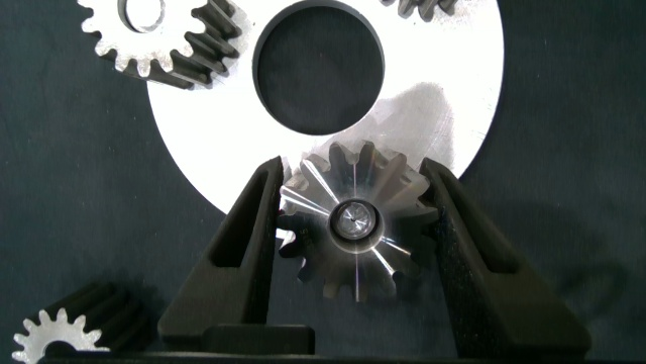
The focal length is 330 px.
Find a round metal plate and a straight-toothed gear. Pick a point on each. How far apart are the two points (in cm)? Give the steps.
Round metal plate: pixel (427, 120), depth: about 12.2 cm
Straight-toothed gear: pixel (357, 217), depth: about 10.4 cm
Offset across the image: about 4.4 cm
Depth offset = 12.2 - 10.4 = 1.8 cm
Total distance = sqrt(offset across the image^2 + depth offset^2) = sqrt(4.4^2 + 1.8^2) = 4.8 cm
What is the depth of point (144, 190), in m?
0.137
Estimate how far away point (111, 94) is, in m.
0.132
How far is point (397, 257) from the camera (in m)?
0.100
